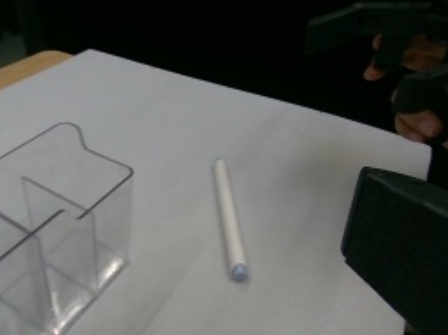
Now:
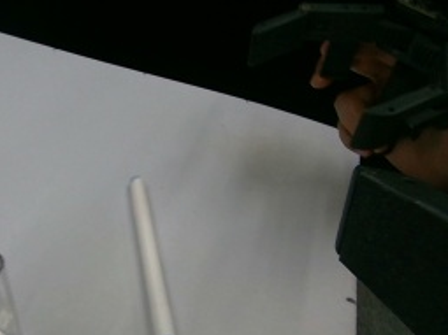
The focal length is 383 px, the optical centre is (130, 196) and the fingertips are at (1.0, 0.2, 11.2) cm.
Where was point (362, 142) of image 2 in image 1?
[402, 106]
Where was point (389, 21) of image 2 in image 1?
[435, 15]
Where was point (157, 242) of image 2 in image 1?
[234, 206]
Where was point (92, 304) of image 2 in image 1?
[179, 241]
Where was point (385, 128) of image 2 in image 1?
[422, 91]
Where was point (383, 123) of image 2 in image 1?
[421, 87]
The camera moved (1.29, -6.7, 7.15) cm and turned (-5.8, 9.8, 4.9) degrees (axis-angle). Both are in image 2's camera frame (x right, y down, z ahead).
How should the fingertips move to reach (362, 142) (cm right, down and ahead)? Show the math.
In image 1: (402, 106)
Lens distortion: small
Without the rotation = (402, 106) rotated by (5.8, -9.8, -4.9) degrees = (310, 56)
Parallax in y = 56 - 142 = -86 px
Pixels from centre = 56 - 196 = -140 px
Depth = (focal length * move down - pixels from centre * move ahead) / parallax = (383 * (-6.7) - (-140) * 7.15) / (-86) = (-2566.1 - (-1001)) / (-86) = -1565.1 / (-86) = 18.2 cm
Right of the camera = (x - centre x) * depth / focal length = (362 - 130) * 18.2 / 383 = 11.0 cm
Down from the camera = (y - centre y) * depth / focal length = (142 - 196) * 18.2 / 383 = -2.6 cm
From the fingertips = (right, down, depth) - fingertips = (11.0, -2.6, 18.2) - (1.0, 0.2, 11.2) = (10.0, -2.8, 7.0) cm
Would the fingertips close on that exact spot? no
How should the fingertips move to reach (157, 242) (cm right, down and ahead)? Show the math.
In image 1: (234, 206)
Lens distortion: small
Without the rotation = (234, 206) rotated by (5.8, -9.8, -4.9) degrees = (165, 161)
Parallax in y = 161 - 242 = -81 px
Pixels from centre = 161 - 196 = -35 px
Depth = (focal length * move down - pixels from centre * move ahead) / parallax = (383 * (-6.7) - (-35) * 7.15) / (-81) = (-2566.1 - (-250.25)) / (-81) = -2315.85 / (-81) = 28.6 cm
Right of the camera = (x - centre x) * depth / focal length = (157 - 130) * 28.6 / 383 = 2.0 cm
Down from the camera = (y - centre y) * depth / focal length = (242 - 196) * 28.6 / 383 = 3.4 cm
From the fingertips = (right, down, depth) - fingertips = (2.0, 3.4, 28.6) - (1.0, 0.2, 11.2) = (1.0, 3.2, 17.4) cm
Would the fingertips close on that exact spot? no
